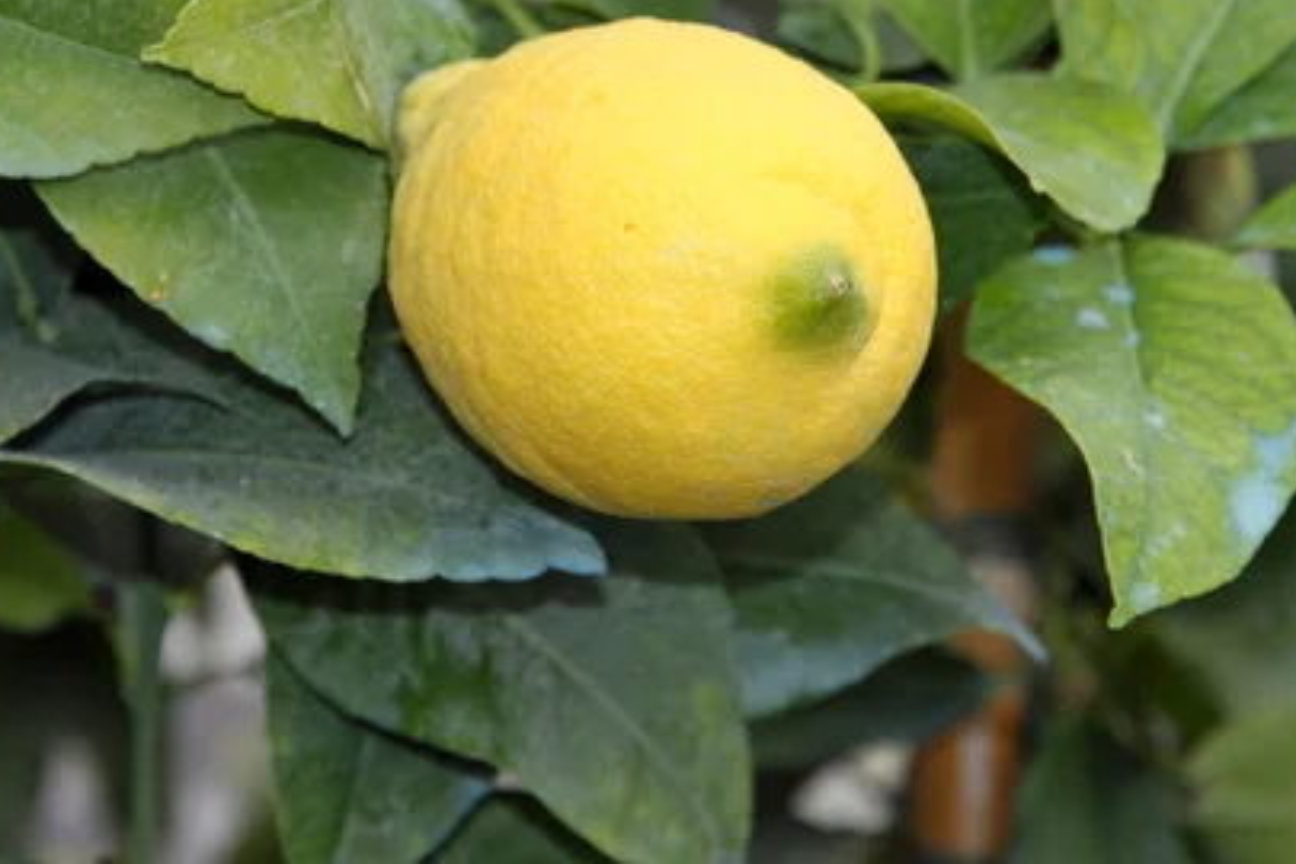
will need to grip the lemon at x=660, y=264, how wide is it
(Unit: centimeters)
Answer:
6.4 cm.
Estimate how far from the lens the lemon at x=660, y=264 is. (Unit: centimeters)
Answer:
44.0 cm.
